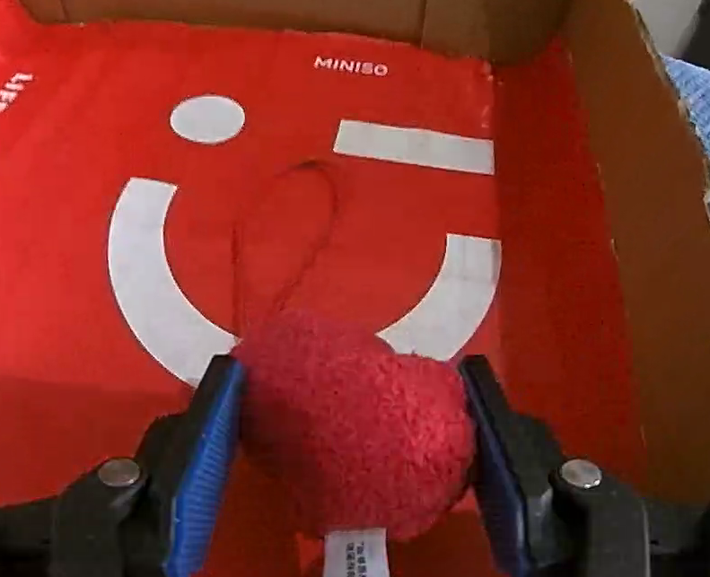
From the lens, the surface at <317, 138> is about 0.213 m away.
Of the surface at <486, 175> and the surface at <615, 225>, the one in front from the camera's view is the surface at <615, 225>.
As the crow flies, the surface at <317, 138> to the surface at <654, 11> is 1.181 m.
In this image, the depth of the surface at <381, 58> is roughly 0.246 m.
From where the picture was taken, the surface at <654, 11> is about 0.991 m away.
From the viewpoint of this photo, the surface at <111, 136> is 0.205 m away.
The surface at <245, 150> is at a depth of 0.206 m.
